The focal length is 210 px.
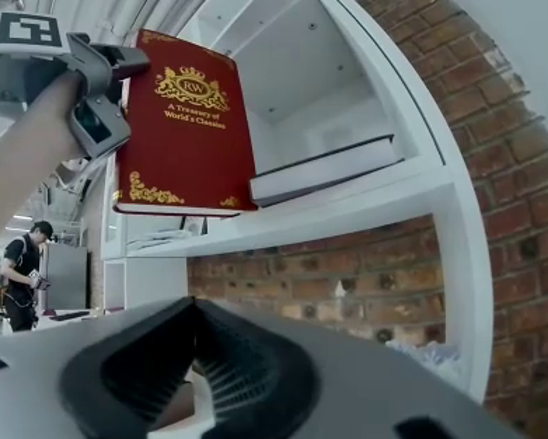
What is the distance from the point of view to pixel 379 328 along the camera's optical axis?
44.7 centimetres

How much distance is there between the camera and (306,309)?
0.543m

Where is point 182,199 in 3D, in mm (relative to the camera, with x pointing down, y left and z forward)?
(-20, 92, 203)

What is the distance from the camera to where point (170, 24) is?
827 millimetres

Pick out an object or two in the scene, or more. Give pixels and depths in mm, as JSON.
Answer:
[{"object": "book", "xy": [181, 128], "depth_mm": 212}, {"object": "shelf board", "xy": [363, 209], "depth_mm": 208}]

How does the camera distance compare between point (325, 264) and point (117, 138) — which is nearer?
point (117, 138)

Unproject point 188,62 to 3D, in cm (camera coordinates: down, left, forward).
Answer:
(-22.3, 10.5, 23.4)

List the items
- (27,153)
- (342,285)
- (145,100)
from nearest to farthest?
1. (27,153)
2. (145,100)
3. (342,285)

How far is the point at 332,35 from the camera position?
12.50 inches

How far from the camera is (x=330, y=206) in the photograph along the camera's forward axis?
22.2 cm

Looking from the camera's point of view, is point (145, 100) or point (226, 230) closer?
point (145, 100)

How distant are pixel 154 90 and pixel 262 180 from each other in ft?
0.559

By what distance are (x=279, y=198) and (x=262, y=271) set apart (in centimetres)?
41.8

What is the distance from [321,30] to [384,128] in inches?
8.61

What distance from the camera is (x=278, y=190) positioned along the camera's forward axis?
0.796 ft

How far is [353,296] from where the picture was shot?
0.485m

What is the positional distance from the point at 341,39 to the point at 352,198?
32.8 centimetres

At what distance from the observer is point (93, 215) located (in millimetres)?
2164
